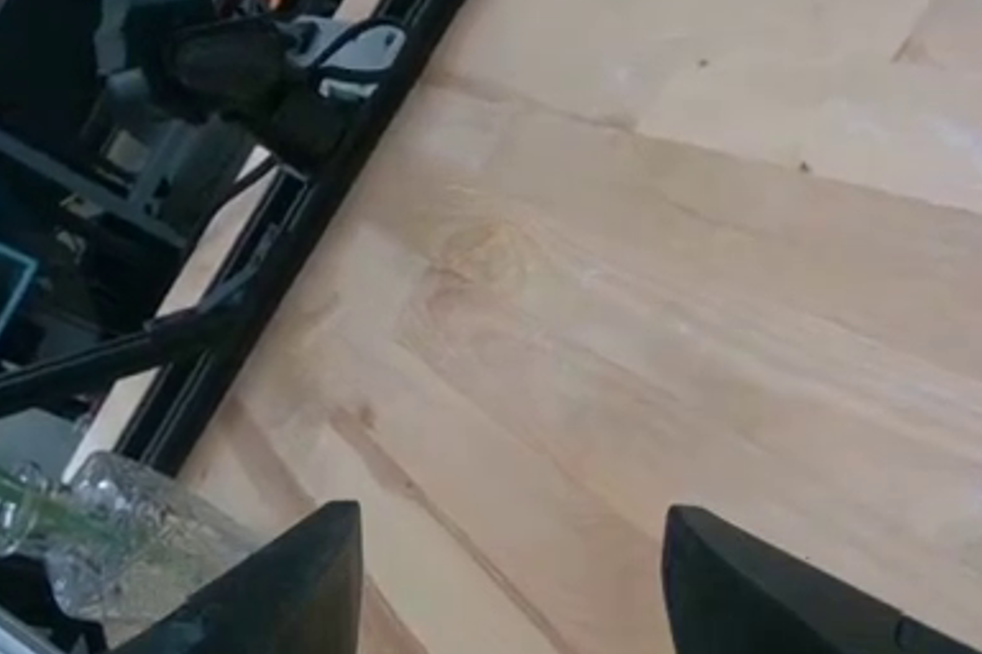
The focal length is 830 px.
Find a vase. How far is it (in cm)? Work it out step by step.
Pixel: (134, 540)
Opposite edges: (66, 612), (158, 474)
Apparent size = sqrt((158 - 66)^2 + (612 - 474)^2) = 166 px
Physical size: about 7.9 cm
Depth = focal length * physical size / apparent size = 830 * 7.9 / 166 = 39.5 cm
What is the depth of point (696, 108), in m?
0.349
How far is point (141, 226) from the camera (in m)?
2.660
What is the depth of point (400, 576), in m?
0.371
